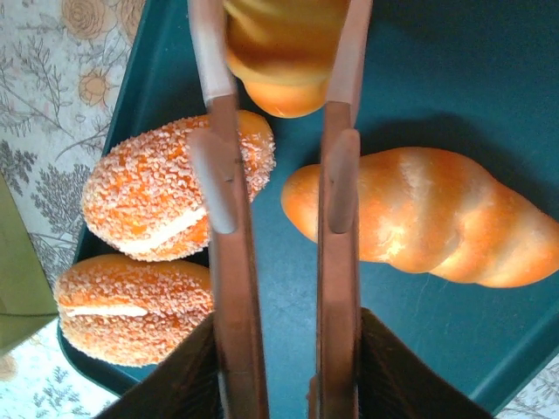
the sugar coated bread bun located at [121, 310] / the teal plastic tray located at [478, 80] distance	204 mm
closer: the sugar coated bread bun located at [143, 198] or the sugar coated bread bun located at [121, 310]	the sugar coated bread bun located at [143, 198]
